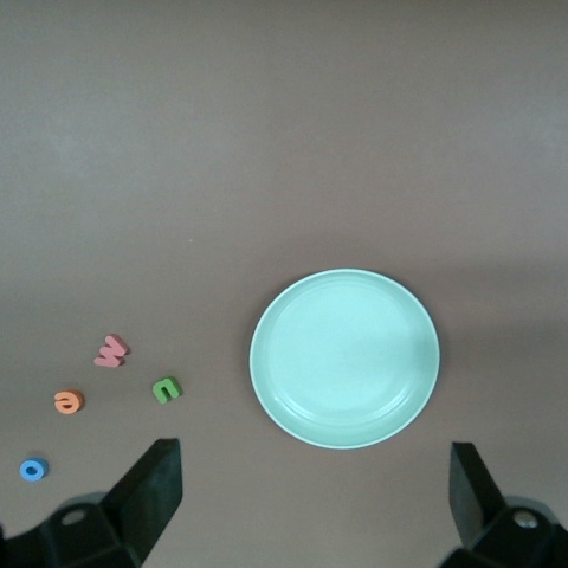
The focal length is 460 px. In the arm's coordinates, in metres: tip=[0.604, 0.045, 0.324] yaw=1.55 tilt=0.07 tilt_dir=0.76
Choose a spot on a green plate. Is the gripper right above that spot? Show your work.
Green plate: pixel (344, 359)
Spot straight below the gripper: (320, 291)
Offset right in the picture ~ 0.026 m
Offset up in the picture ~ -0.076 m
Picture right, in the arm's axes = (cos(yaw), sin(yaw)) = (cos(1.55), sin(1.55)) = (0.021, 1.000)
Picture up, in the arm's axes = (-sin(yaw), cos(yaw)) = (-1.000, 0.021)
Move = offset right * picture right + offset up * picture up = 0.026 * (0.021, 1.000) + (-0.076) * (-1.000, 0.021) = (0.077, 0.024) m
Goal = tip + move = (0.604, 0.045) + (0.077, 0.024) = (0.681, 0.069) m
Distance to move = sqrt(0.077**2 + 0.024**2) = 0.081 m
Lined up (within 0.02 m)? 0.081 >= 0.02, so no
